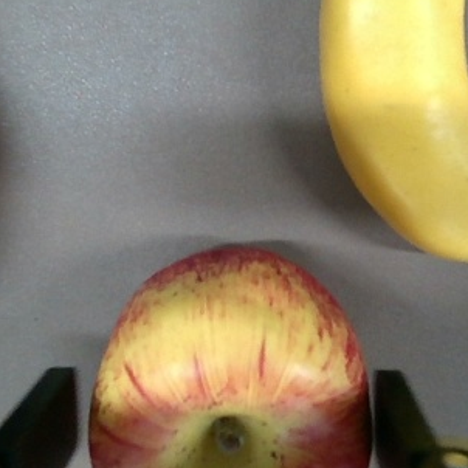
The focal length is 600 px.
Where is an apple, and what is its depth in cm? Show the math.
Pixel: (231, 414)
Edge pixels: (92, 399), (368, 399)
Size in the image = 368 - 92 = 276 px
True size ≈ 6.1 cm
Distance = focal length * true size / size in the image = 600 * 6.1 / 276 = 13.3 cm
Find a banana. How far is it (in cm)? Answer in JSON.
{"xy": [420, 154], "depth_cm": 15.0}
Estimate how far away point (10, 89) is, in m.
0.184
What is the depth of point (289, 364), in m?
0.125
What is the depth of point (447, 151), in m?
0.151
